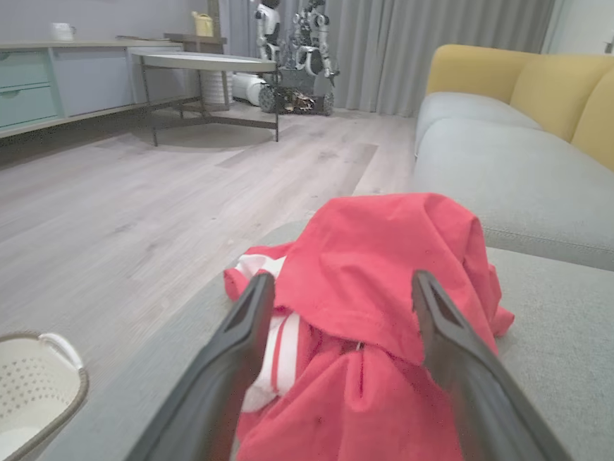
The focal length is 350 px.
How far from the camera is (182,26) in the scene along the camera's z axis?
3001 millimetres

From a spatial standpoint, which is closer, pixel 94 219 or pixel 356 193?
pixel 94 219

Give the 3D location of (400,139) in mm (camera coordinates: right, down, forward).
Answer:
(711, -687, 2592)

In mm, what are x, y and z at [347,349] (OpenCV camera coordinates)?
(23, 67, 190)

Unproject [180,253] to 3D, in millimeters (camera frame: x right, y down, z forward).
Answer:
(-378, 72, 1077)

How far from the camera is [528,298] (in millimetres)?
326

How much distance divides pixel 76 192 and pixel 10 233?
34.2 centimetres

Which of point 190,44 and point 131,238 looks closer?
point 131,238

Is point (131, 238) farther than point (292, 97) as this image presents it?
No

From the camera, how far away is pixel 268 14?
10.684 feet

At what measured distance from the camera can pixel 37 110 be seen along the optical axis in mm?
1705

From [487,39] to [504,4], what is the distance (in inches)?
11.52

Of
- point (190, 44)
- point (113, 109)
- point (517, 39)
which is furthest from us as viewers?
point (517, 39)

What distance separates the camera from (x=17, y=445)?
0.547 metres

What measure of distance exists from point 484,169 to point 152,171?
1466 mm

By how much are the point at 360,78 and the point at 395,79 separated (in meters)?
0.353

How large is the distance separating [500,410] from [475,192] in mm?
685

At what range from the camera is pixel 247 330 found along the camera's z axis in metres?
0.083

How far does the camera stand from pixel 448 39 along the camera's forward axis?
10.350 ft

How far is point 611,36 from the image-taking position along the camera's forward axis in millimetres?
1735

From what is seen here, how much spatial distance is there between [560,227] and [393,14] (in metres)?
3.347

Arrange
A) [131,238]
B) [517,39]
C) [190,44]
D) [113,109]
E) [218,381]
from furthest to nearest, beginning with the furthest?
[517,39] → [190,44] → [113,109] → [131,238] → [218,381]

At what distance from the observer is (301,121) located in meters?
2.923
